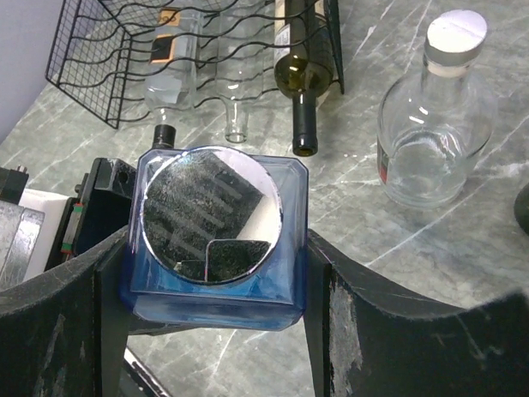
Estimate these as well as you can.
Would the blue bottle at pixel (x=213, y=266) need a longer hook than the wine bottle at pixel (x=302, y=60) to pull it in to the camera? no
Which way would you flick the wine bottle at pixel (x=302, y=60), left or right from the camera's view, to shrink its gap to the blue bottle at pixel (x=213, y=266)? left
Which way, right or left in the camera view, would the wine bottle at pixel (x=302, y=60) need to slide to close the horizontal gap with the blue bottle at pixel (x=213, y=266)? left
